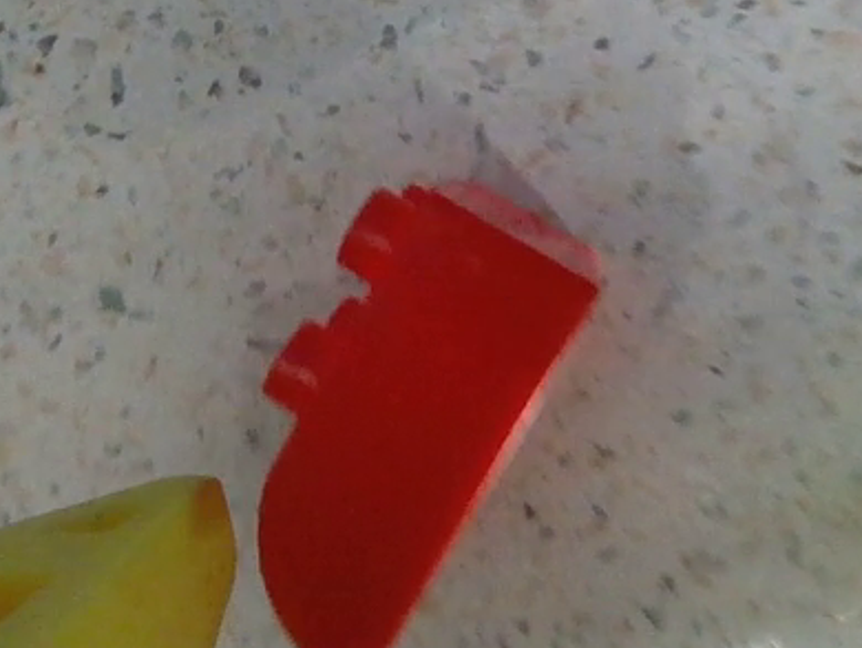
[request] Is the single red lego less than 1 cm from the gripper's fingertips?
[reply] No.
